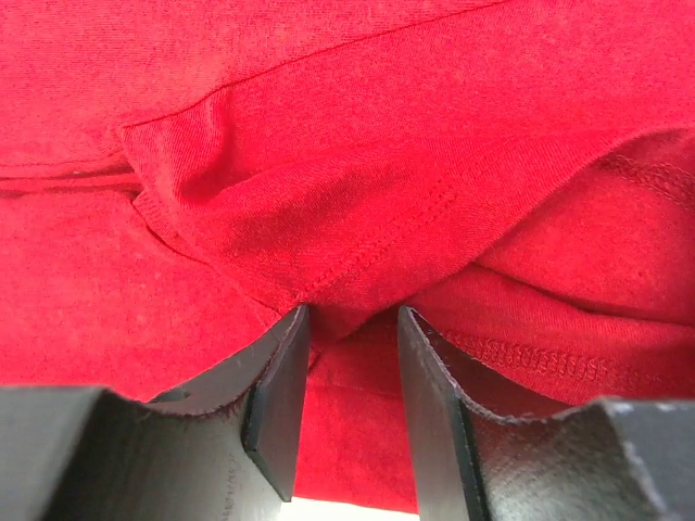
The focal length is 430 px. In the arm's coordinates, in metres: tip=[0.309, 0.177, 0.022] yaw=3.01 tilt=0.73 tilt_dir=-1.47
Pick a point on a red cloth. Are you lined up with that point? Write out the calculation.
Red cloth: at (479, 163)
Where the gripper would land, going straight down: (352, 318)
Gap right in the picture ≈ 0.041 m
Gap up in the picture ≈ 0.052 m
Picture right, in the arm's axes = (cos(yaw), sin(yaw)) = (cos(3.01), sin(3.01)) = (-0.991, 0.131)
Picture up, in the arm's axes = (-sin(yaw), cos(yaw)) = (-0.131, -0.991)
Move = gap right × picture right + gap up × picture up = 0.041 × (-0.991, 0.131) + 0.052 × (-0.131, -0.991) = (-0.047, -0.046) m
Goal = tip + move = (0.309, 0.177) + (-0.047, -0.046) = (0.262, 0.131) m
Distance to move = √((-0.047)² + (-0.046)²) = 0.066 m
Lined up (within 0.02 m)? 0.066 ≥ 0.02, so no
